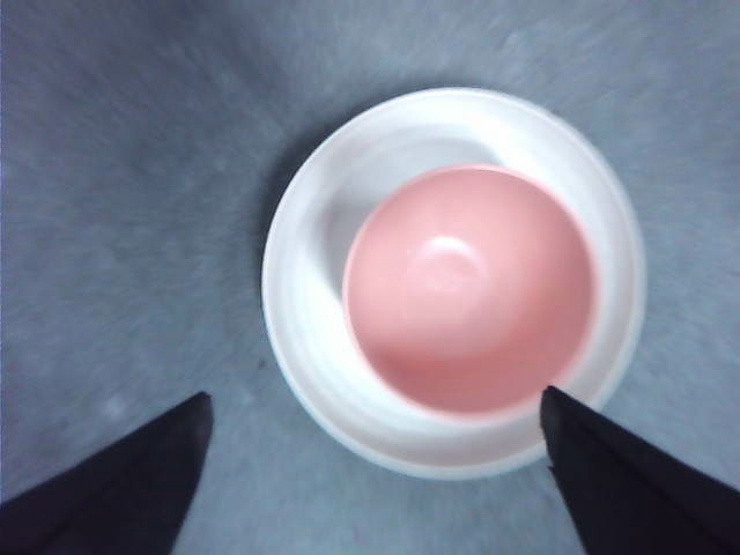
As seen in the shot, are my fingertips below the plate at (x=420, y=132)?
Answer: Yes.
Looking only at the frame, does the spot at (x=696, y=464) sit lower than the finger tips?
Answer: Yes.
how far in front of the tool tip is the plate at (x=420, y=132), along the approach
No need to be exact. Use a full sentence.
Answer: For the fingertips to be even with the plate at (x=420, y=132), the arm must advance 0.19 m.
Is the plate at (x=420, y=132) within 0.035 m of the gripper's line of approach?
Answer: No.
